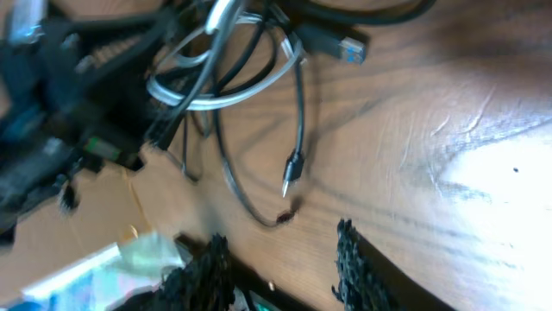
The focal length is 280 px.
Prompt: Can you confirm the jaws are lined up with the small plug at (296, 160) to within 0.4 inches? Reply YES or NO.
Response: NO.

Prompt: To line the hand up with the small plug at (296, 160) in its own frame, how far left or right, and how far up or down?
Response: 0.6 inches to the right, then 0.8 inches down.

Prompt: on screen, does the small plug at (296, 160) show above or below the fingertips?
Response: Above.

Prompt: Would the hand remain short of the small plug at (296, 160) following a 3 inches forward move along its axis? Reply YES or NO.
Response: YES.

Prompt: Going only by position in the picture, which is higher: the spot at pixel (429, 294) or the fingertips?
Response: The fingertips.

